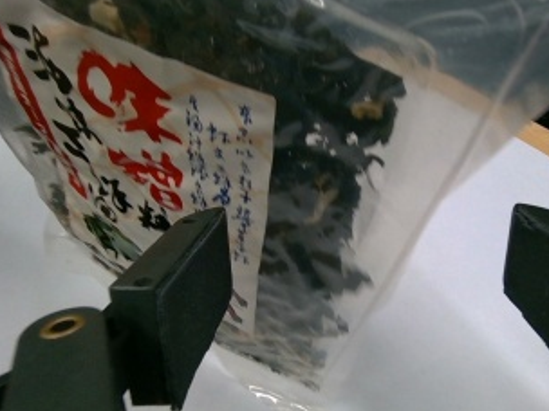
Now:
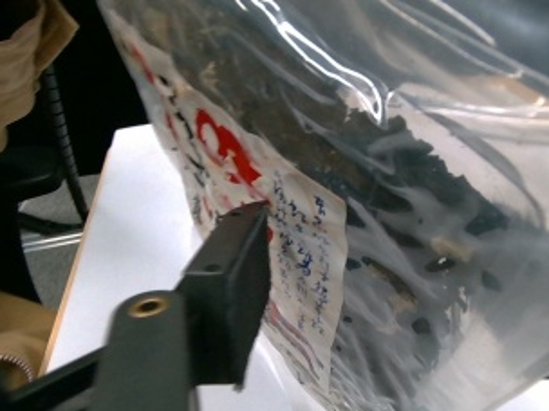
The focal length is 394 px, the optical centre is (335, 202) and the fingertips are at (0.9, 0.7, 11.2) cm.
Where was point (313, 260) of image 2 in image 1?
[230, 186]
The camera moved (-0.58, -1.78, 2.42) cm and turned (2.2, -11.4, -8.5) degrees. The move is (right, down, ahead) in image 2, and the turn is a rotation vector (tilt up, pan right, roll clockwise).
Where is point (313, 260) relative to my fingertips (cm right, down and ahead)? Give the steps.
In image 1: (230, 186)
Lens distortion: small
With the camera's turn undone = (230, 186) rotated by (-2.2, 11.4, 8.5) degrees = (313, 192)
Shift in y = 192 − 260 = -68 px
Pixels from centre = 192 − 202 = -10 px
Depth = (focal length × move down − pixels from centre × move ahead) / shift = (394 × (-1.78) − (-10) × 2.42) / (-68) = (-701.32 − (-24.2)) / (-68) = -677.12 / (-68) = 10.0 cm
Right of the camera = (x − centre x) × depth / focal length = (313 − 335) × 10.0 / 394 = -0.6 cm
Down from the camera = (y − centre y) × depth / focal length = (260 − 202) × 10.0 / 394 = 1.5 cm
From the fingertips = (right, down, depth) − fingertips = (-0.6, 1.5, 10.0) − (0.9, 0.7, 11.2) = (-1.5, 0.8, -1.2) cm
Between the fingers? yes
